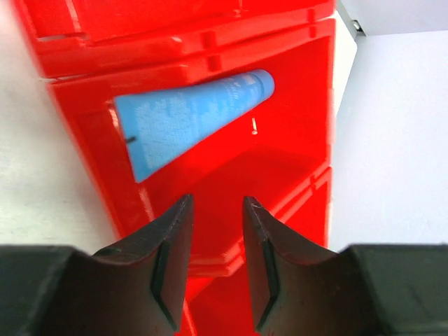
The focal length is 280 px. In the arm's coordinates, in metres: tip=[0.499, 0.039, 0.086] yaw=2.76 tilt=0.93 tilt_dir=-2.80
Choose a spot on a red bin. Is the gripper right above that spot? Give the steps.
Red bin: pixel (294, 134)
Spot straight below the gripper: (148, 172)
Offset right in the image ≈ 0.121 m
Offset up in the image ≈ 0.017 m
Image right, in the arm's axes = (cos(yaw), sin(yaw)) = (cos(2.76), sin(2.76)) = (-0.928, 0.372)
Image up, in the arm's axes = (-sin(yaw), cos(yaw)) = (-0.372, -0.928)
Move = offset right × image right + offset up × image up = 0.121 × (-0.928, 0.372) + 0.017 × (-0.372, -0.928) = (-0.119, 0.029) m
Goal = tip + move = (0.499, 0.039) + (-0.119, 0.029) = (0.380, 0.068) m
Length of the move = √((-0.119)² + 0.029²) = 0.122 m
Lined up (within 0.02 m)? 0.122 ≥ 0.02, so no
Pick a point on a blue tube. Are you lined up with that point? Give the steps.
Blue tube: pixel (190, 119)
Spot straight below the gripper: (148, 172)
Offset right in the image ≈ 0.010 m
Offset up in the image ≈ 0.040 m
Image right, in the arm's axes = (cos(yaw), sin(yaw)) = (cos(2.76), sin(2.76)) = (-0.928, 0.372)
Image up, in the arm's axes = (-sin(yaw), cos(yaw)) = (-0.372, -0.928)
Move = offset right × image right + offset up × image up = 0.010 × (-0.928, 0.372) + 0.040 × (-0.372, -0.928) = (-0.024, -0.033) m
Goal = tip + move = (0.499, 0.039) + (-0.024, -0.033) = (0.475, 0.006) m
Length of the move = √((-0.024)² + (-0.033)²) = 0.041 m
Lined up (within 0.02 m)? 0.041 ≥ 0.02, so no
